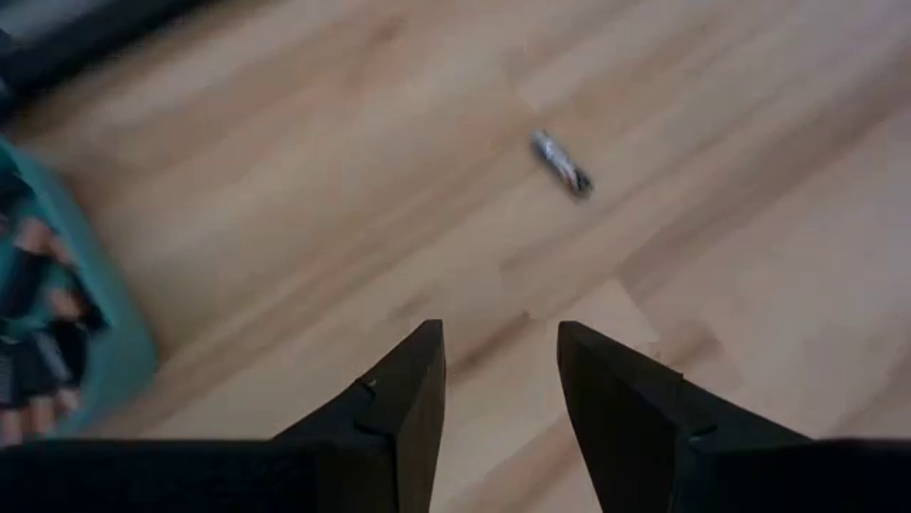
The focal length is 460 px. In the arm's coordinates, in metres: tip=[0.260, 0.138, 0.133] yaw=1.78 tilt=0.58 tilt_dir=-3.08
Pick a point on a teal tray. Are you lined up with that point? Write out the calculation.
Teal tray: pixel (121, 349)
Going straight down, the gripper lands at: (455, 354)
Error right in the picture ~ -0.147 m
Error up in the picture ~ 0.002 m
Picture right, in the arm's axes = (cos(yaw), sin(yaw)) = (cos(1.78), sin(1.78)) = (-0.208, 0.978)
Picture up, in the arm's axes = (-sin(yaw), cos(yaw)) = (-0.978, -0.208)
Move = error right * picture right + error up * picture up = -0.147 * (-0.208, 0.978) + 0.002 * (-0.978, -0.208) = (0.029, -0.144) m
Goal = tip + move = (0.260, 0.138) + (0.029, -0.144) = (0.289, -0.006) m
Distance to move = sqrt(0.029**2 + (-0.144)**2) = 0.147 m
Lined up (within 0.02 m)? 0.147 >= 0.02, so no
